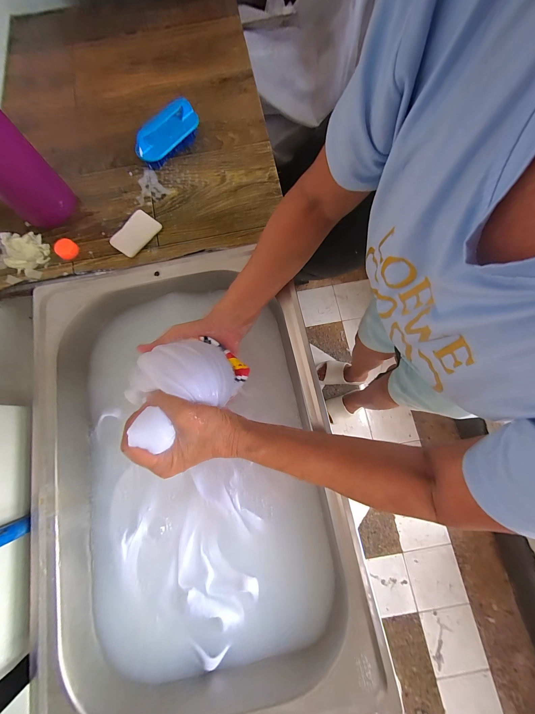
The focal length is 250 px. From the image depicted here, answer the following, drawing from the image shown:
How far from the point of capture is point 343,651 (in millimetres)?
295

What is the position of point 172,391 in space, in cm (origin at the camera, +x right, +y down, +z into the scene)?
(-8.9, 3.3, 24.0)

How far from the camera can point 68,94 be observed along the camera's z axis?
1.608 ft

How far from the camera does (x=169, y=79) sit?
0.50m

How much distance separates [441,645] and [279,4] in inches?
91.23

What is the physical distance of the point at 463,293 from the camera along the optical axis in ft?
0.59

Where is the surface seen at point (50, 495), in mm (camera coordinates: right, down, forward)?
(-286, 183, 336)

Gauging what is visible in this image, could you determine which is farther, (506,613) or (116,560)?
(506,613)

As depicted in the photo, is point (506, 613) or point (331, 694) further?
point (506, 613)

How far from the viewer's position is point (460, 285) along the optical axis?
7.03 inches

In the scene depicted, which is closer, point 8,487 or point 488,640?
point 8,487

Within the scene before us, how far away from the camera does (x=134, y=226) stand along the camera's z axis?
16.46 inches

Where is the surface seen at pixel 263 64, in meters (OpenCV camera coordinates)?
(-0.011, -0.924, 0.805)

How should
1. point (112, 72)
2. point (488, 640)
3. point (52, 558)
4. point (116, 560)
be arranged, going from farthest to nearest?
point (488, 640)
point (112, 72)
point (116, 560)
point (52, 558)

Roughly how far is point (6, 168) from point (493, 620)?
1.79 meters

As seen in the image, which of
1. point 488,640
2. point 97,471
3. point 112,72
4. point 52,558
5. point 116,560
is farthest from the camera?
point 488,640

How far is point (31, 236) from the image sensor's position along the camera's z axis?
415mm

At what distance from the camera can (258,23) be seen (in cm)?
77.9

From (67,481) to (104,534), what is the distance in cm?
9.3

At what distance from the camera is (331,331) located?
123.7 centimetres

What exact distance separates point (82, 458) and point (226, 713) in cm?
35.9

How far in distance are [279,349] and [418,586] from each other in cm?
120.7

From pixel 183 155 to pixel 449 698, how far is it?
70.48 inches
